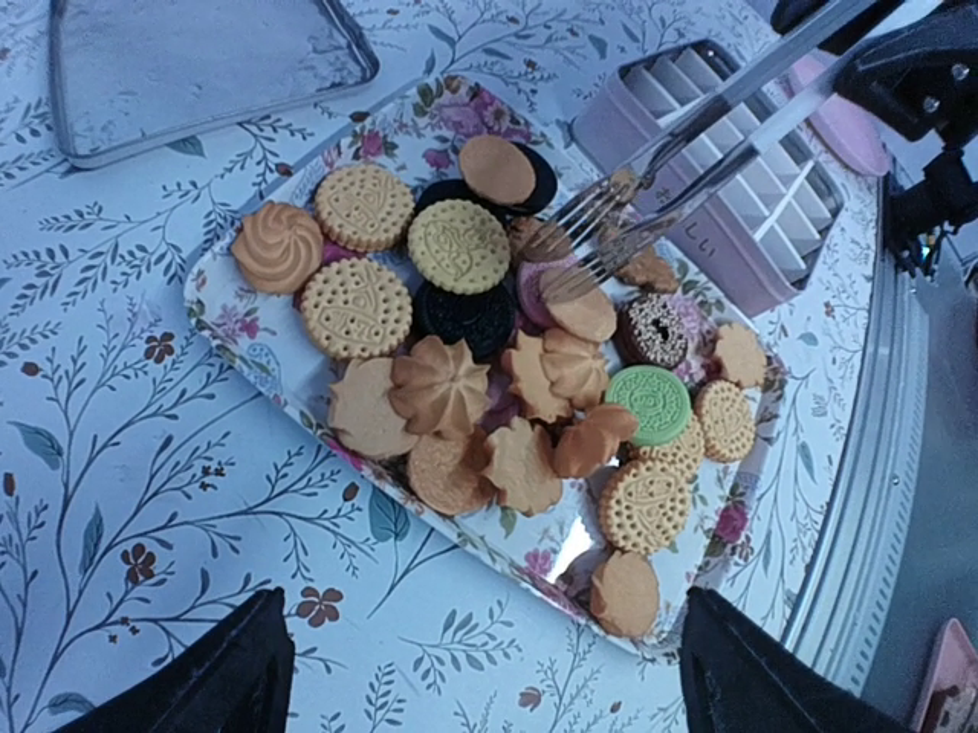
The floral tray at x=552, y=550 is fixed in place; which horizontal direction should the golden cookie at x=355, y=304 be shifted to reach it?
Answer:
Right.
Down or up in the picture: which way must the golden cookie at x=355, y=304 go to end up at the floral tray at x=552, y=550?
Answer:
Down.
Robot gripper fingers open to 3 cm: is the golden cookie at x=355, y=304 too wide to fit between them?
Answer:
Yep.
